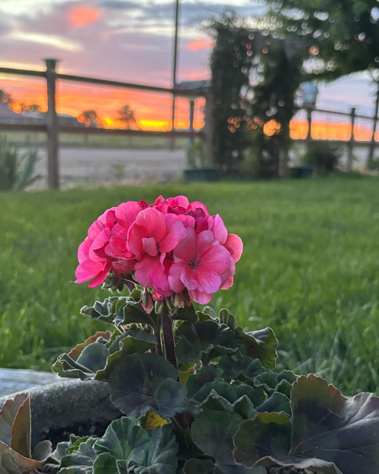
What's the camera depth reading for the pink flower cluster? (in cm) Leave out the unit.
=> 48.6
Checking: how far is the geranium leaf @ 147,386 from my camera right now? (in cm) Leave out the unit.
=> 49.8
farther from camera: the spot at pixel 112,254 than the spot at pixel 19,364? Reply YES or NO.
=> NO
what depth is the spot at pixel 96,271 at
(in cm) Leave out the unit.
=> 49.5
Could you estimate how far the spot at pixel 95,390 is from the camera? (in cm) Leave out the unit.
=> 55.1
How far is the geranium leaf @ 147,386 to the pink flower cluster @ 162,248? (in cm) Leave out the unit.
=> 9.2
